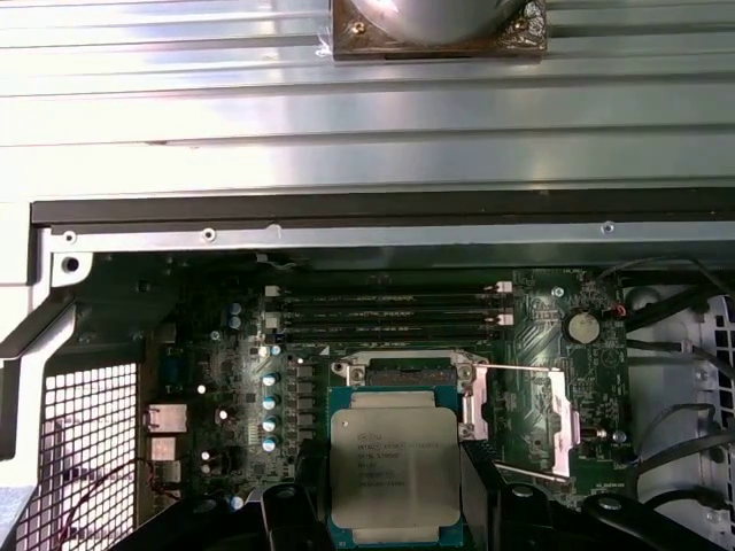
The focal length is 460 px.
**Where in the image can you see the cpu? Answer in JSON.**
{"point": [393, 471]}

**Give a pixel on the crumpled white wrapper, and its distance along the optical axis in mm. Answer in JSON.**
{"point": null, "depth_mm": null}

